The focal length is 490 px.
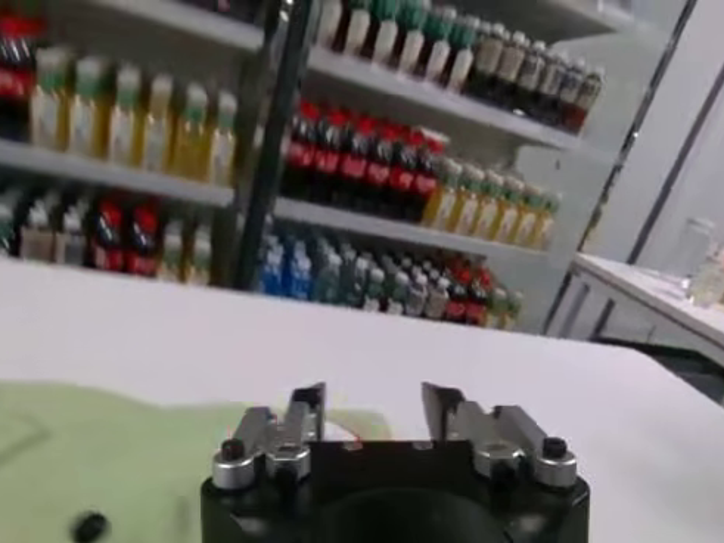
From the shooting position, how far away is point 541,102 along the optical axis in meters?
1.398

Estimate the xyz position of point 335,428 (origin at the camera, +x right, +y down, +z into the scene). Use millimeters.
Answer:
(-19, 114, 351)

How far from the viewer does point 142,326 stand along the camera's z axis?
387mm

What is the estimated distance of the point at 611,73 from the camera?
1.455 meters

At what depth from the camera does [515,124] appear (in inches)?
52.71

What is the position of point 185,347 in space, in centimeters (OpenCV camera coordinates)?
(-14.0, 6.0, 37.9)

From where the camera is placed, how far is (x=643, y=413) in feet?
1.689

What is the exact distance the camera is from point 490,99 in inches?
53.15

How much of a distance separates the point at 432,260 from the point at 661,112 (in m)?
1.692

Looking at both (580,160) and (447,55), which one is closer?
(447,55)

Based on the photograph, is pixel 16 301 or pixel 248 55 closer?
pixel 16 301

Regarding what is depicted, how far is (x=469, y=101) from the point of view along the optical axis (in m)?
1.268

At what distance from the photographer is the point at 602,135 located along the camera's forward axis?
56.99 inches

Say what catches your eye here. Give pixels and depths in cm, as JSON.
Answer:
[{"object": "shirt", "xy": [53, 459], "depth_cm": 25.7}]

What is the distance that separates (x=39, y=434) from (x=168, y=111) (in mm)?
962

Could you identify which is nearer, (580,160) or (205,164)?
(205,164)

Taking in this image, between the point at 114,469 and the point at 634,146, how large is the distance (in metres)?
2.783

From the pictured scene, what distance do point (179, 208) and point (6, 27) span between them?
1.703 feet
